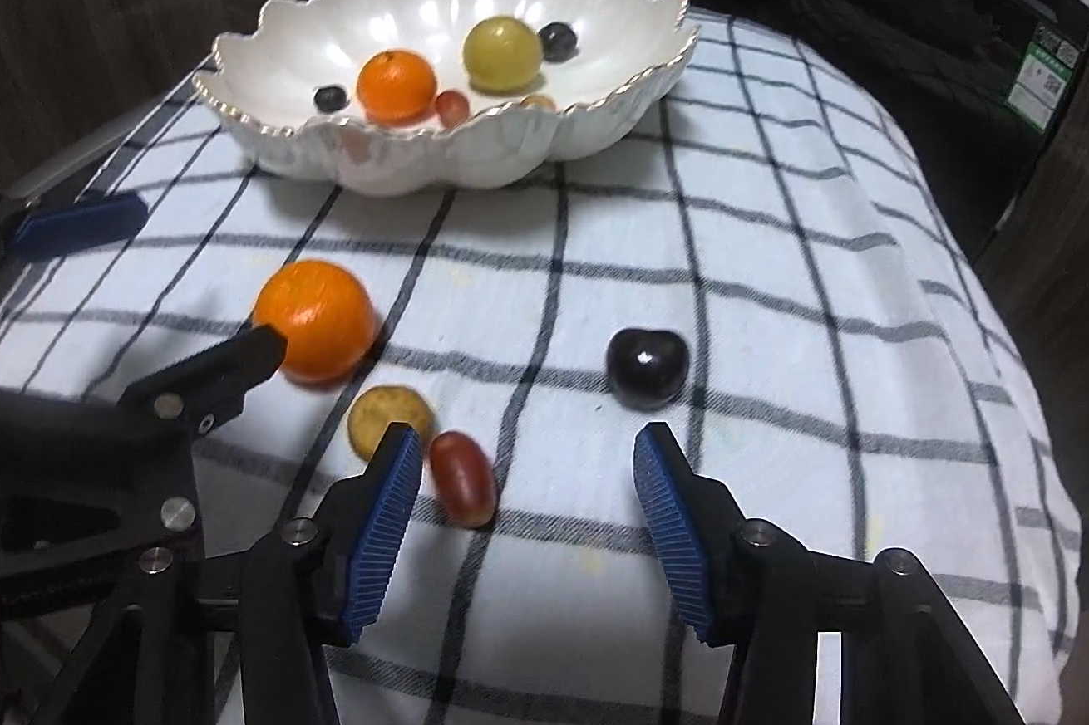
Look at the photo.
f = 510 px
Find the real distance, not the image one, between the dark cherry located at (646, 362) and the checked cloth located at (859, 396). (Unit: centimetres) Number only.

9.0

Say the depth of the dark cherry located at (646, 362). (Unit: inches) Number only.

6.2

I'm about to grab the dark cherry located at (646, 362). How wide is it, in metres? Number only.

0.027

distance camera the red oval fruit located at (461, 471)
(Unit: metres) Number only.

0.141

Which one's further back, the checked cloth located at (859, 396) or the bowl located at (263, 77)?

bowl

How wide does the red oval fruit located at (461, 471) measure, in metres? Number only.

0.017

